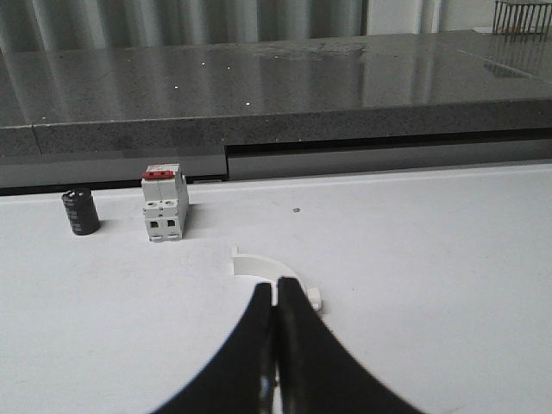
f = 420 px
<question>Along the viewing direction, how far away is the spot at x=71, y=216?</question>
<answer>46.6 centimeters.</answer>
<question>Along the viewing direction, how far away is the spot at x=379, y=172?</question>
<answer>59.9 centimeters.</answer>
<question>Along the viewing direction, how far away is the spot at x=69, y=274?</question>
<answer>42.0 centimeters.</answer>
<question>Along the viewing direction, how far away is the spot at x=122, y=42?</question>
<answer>104.6 centimeters.</answer>
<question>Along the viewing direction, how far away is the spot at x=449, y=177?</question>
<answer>57.3 centimeters.</answer>
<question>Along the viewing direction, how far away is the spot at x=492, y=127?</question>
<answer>55.5 centimeters.</answer>
